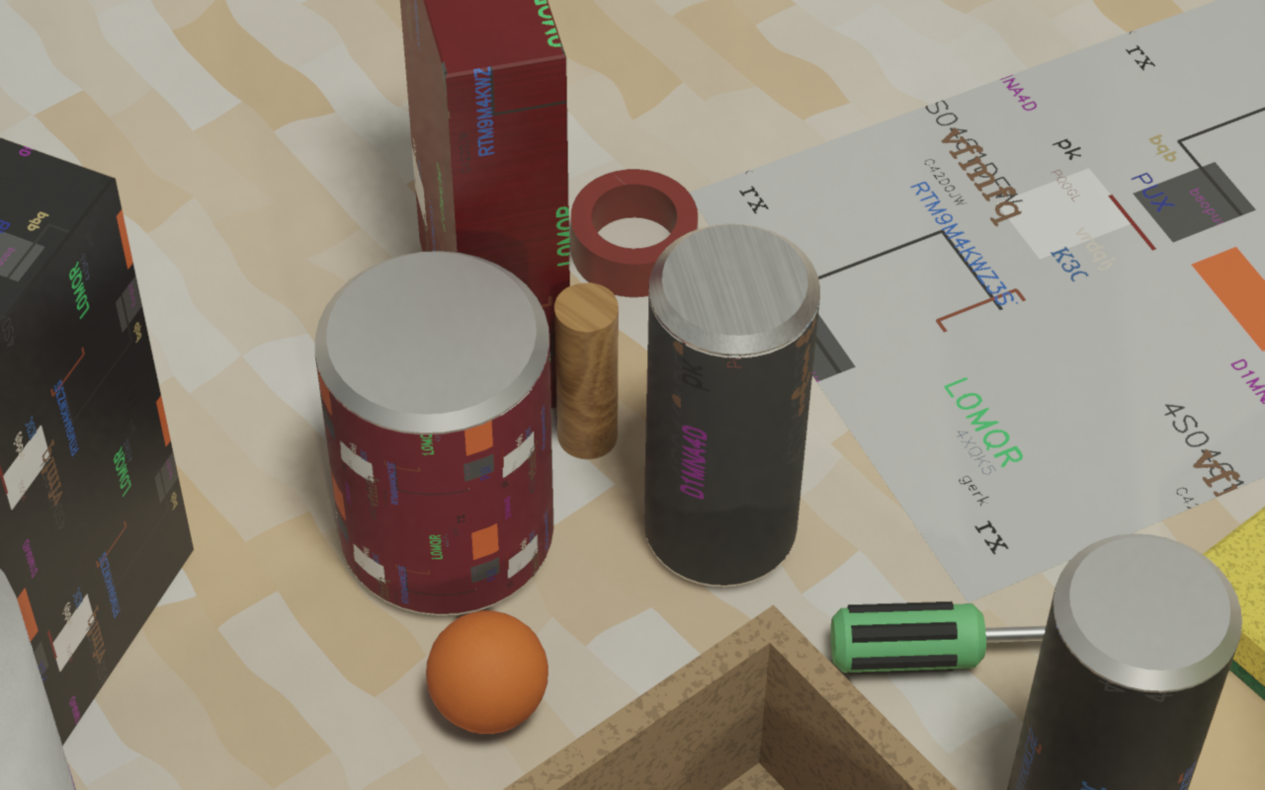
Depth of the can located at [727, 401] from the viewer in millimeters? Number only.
830

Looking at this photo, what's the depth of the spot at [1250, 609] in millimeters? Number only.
880

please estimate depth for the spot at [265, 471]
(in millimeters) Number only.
944

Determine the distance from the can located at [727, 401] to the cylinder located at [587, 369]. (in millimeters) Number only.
91

